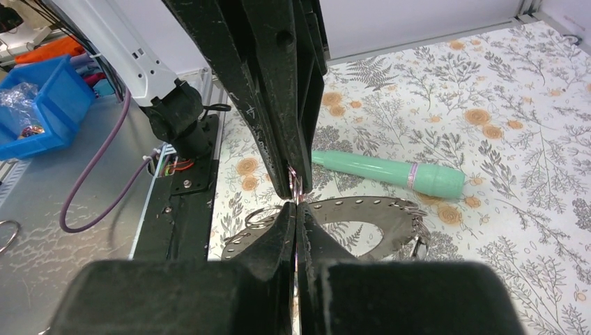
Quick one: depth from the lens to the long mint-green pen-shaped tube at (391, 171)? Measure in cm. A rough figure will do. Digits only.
44
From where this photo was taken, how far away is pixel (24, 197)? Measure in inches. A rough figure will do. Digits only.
24
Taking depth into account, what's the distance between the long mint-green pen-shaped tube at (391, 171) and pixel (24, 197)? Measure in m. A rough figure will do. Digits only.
0.72
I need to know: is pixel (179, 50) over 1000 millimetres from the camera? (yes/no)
no
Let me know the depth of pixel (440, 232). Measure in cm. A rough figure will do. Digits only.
40
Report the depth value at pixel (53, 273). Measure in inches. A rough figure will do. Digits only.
19
